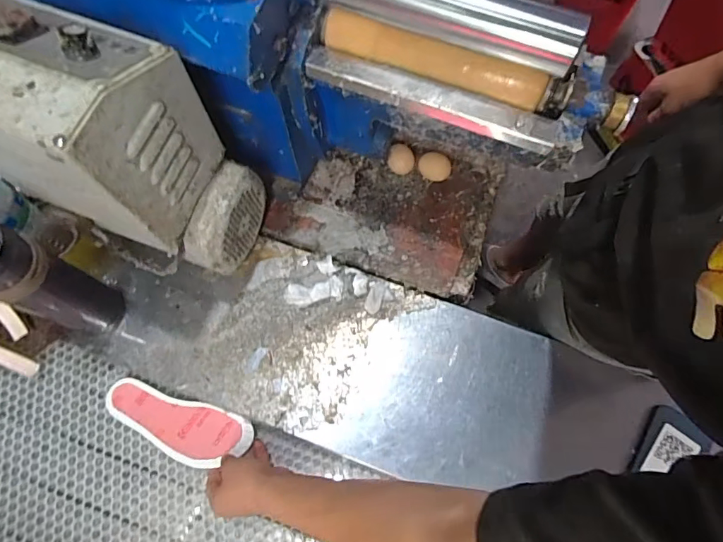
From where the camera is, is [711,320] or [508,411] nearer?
[711,320]

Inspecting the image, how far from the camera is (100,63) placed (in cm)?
37.2

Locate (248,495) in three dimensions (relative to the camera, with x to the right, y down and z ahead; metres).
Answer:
(-0.121, 0.241, 0.495)

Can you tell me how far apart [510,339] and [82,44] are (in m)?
0.591

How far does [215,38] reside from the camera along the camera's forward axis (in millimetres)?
417

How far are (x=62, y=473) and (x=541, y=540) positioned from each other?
25.38 inches

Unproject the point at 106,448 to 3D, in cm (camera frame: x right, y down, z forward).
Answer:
(-35.3, 24.6, 64.1)

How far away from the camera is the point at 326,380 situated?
0.642 meters

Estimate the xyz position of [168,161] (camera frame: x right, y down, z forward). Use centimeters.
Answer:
(-19.0, -10.8, 45.5)

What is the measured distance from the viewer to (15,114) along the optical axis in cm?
34.0

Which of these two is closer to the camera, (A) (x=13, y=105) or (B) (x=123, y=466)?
(A) (x=13, y=105)

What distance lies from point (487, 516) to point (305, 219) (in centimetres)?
50.0

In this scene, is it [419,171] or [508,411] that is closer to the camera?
[508,411]

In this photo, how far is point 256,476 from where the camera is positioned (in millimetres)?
506

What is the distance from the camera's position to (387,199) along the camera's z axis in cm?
71.1

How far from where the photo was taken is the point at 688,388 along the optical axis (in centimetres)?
25.3

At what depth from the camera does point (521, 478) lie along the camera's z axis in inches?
23.65

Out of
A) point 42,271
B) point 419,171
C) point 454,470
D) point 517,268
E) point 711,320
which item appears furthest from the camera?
point 517,268

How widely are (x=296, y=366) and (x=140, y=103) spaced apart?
390 mm

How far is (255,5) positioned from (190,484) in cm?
58.5

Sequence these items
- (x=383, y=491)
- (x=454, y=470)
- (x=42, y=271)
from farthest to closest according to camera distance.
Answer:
(x=454, y=470) > (x=42, y=271) > (x=383, y=491)

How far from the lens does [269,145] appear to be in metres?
0.621

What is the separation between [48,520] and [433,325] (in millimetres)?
580
